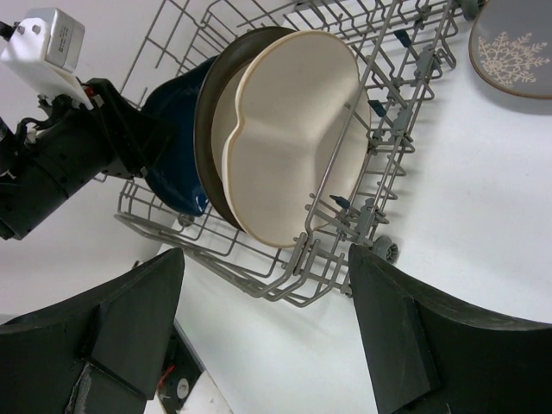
Measured only along the gripper's pointing direction, how far away from the fingertips is the cream three-sectioned plate at (293, 129)? Measure in mm. A rough figure will do. Reply in plain English.
Answer:
The gripper's remaining advance to be level with the cream three-sectioned plate at (293, 129) is 181 millimetres.
For the next grasp on the cream three-sectioned plate at (293, 129), shift left or shift right? Reply in plain English.
Answer:
To reach the cream three-sectioned plate at (293, 129), the hand has to go right.
